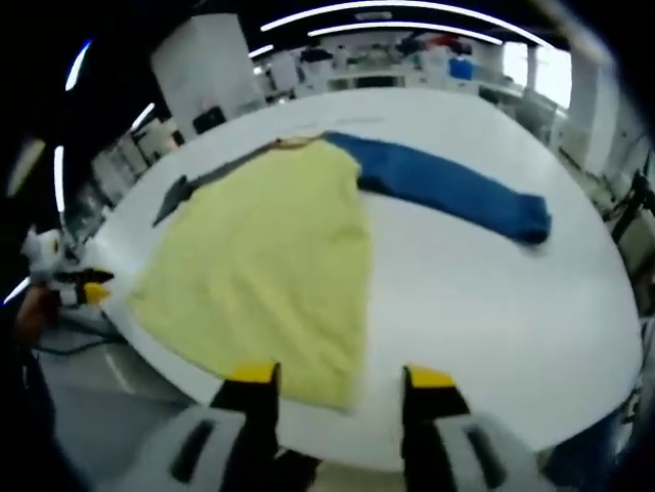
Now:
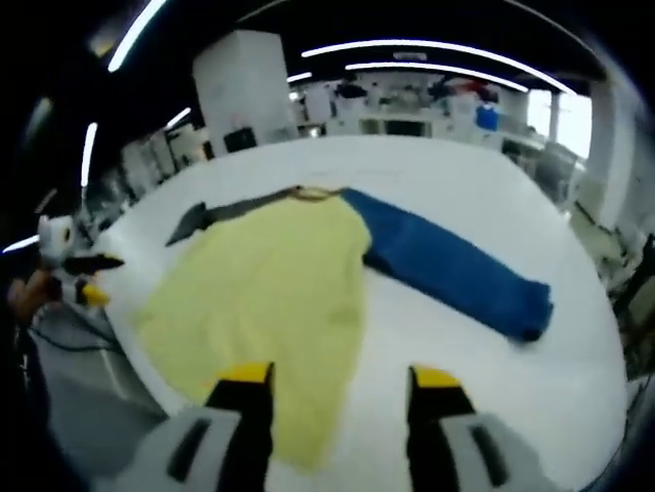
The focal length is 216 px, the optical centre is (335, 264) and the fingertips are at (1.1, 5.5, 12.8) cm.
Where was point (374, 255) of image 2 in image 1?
[368, 180]
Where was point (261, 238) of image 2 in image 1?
[249, 187]
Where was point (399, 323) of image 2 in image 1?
[405, 233]
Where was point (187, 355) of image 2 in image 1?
[190, 317]
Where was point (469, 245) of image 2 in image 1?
[459, 166]
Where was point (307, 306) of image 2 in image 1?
[307, 234]
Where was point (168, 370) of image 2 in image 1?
[172, 340]
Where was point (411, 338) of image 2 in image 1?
[421, 247]
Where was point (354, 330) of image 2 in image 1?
[360, 245]
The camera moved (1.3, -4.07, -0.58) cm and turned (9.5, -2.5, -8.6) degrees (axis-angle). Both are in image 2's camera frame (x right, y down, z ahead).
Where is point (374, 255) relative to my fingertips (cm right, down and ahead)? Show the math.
In image 1: (368, 180)
Lens distortion: too large to triangulate
Depth ≈ 26.2 cm
Right of the camera = (x - centre x) × depth / focal length = (374 - 335) × 26.2 / 216 = 4.7 cm
Down from the camera = (y - centre y) × depth / focal length = (255 - 264) × 26.2 / 216 = -1.1 cm
Offset = (right, down, depth) - fingertips = (4.7, -1.1, 26.2) - (1.1, 5.5, 12.8) = (3.6, -6.6, 13.4) cm
Would closing now pinch that exact spot? no
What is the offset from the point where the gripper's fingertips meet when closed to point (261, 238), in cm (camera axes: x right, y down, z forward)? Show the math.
In image 1: (249, 187)
Lens distortion: too large to triangulate
Depth ≈ 31.7 cm
Right of the camera ≈ -11.4 cm
Down from the camera ≈ -4.1 cm
Offset = (right, down, depth) - fingertips = (-11.4, -4.1, 31.7) - (1.1, 5.5, 12.8) = (-12.5, -9.6, 18.9) cm
Would closing now pinch that exact spot? no
